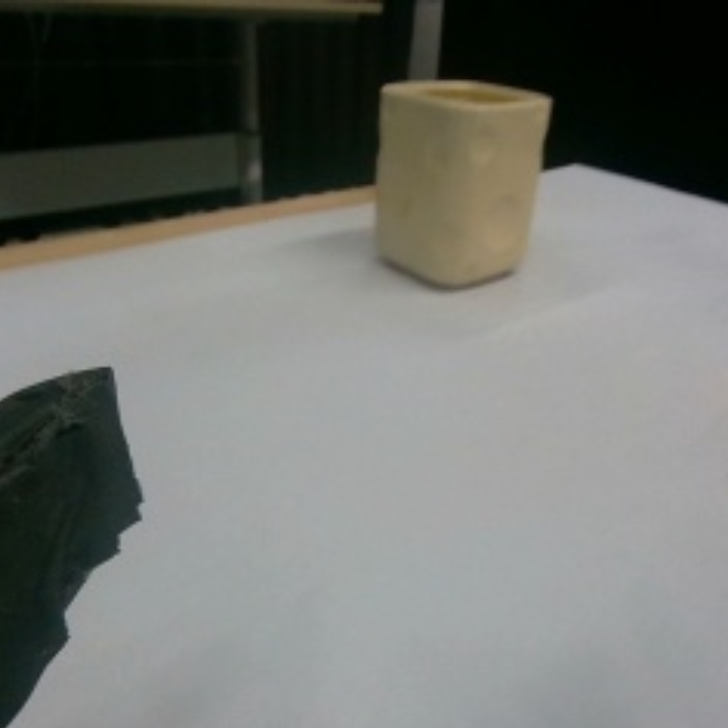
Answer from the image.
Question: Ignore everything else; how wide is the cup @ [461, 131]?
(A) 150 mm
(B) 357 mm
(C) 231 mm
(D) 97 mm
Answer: D

